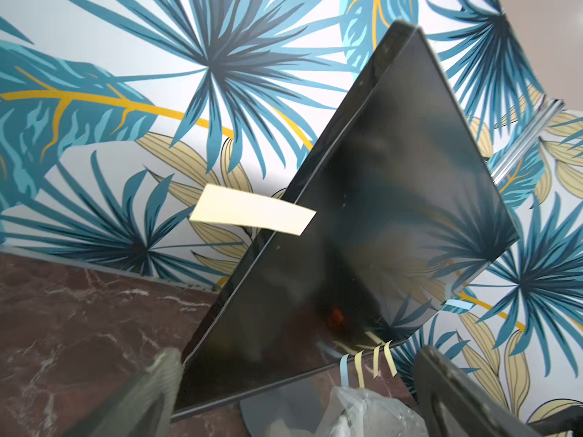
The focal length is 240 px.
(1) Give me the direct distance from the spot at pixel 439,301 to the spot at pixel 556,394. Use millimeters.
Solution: 399 mm.
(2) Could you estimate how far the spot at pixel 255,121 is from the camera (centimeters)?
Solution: 53.0 cm.
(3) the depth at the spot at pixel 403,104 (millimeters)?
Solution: 134 mm.
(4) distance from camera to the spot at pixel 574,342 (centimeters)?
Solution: 58.3 cm.
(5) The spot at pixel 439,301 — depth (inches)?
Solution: 20.9 in.
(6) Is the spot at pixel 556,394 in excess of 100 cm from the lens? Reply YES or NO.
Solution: NO.
